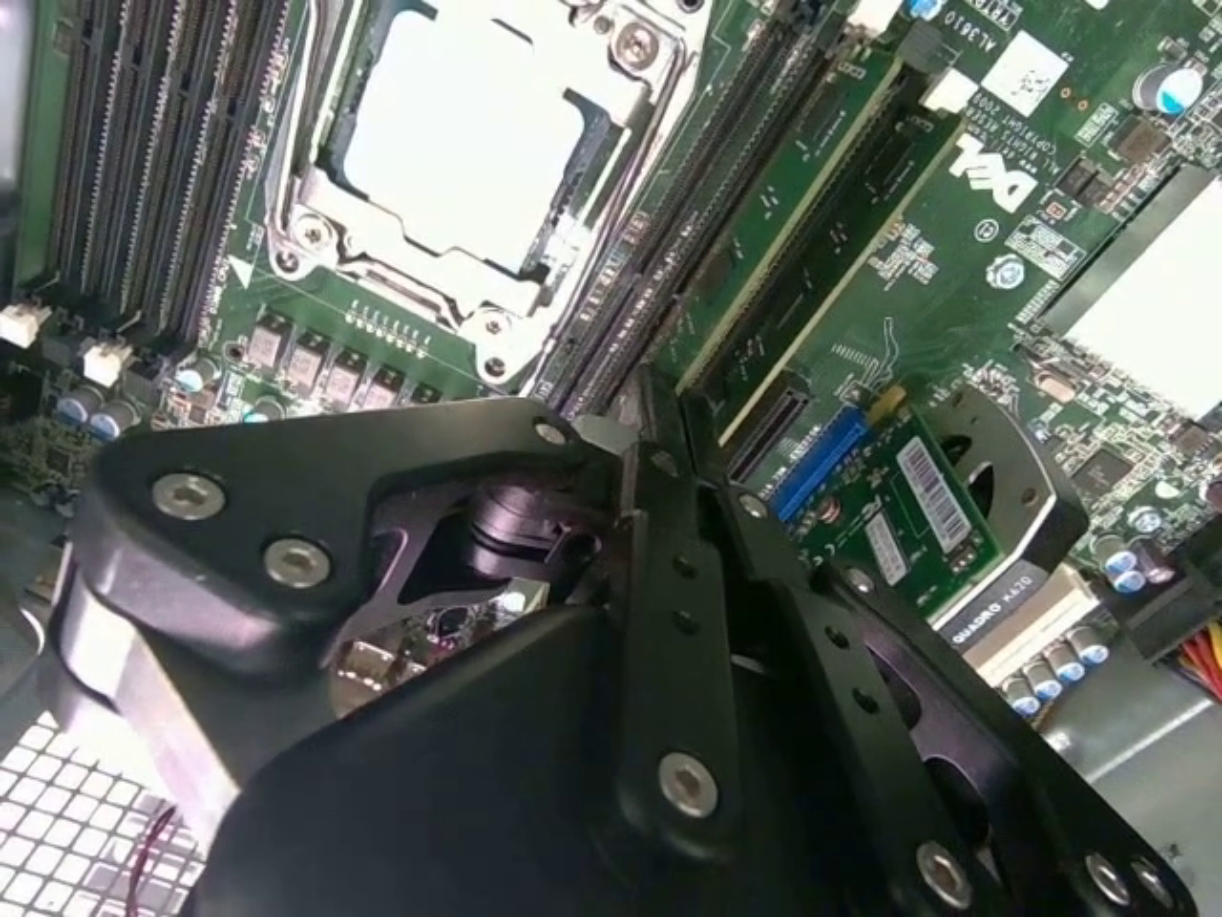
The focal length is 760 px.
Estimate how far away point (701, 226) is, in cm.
17.1
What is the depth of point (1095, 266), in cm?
16.8
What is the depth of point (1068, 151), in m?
0.16
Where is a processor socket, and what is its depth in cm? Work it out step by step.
Pixel: (489, 134)
Edge pixels: (340, 60), (627, 209)
Span in the image = sqrt((627 - 340)^2 + (209 - 60)^2) = 323 px
Physical span ≈ 6.7 cm
Distance from the camera = focal length * physical span / span in the image = 760 * 6.7 / 323 = 15.8 cm
